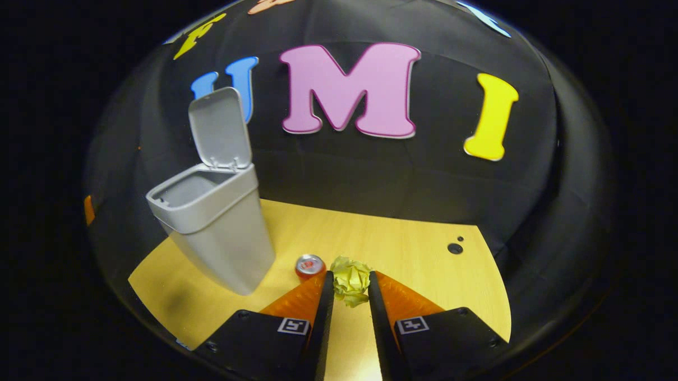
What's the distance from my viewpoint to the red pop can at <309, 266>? approximately 0.314 m
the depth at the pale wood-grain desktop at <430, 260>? approximately 0.443 m
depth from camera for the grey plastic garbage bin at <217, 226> approximately 0.232 m
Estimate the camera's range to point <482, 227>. approximately 0.565 m
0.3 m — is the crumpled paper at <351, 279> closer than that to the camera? yes
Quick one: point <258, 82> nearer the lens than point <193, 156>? yes
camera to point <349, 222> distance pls approximately 0.610 m
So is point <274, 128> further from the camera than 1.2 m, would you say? no
